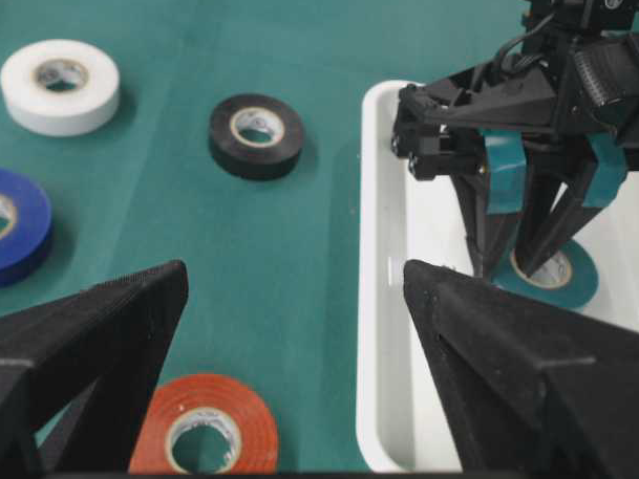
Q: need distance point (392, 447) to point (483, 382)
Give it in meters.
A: 0.245 m.
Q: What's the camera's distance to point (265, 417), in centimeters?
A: 34.1 cm.
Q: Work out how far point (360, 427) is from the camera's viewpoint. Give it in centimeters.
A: 32.6 cm.
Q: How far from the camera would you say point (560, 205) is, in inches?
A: 14.3 in.
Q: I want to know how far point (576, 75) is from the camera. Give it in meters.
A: 0.295 m.
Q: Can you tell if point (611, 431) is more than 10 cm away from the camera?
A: No.
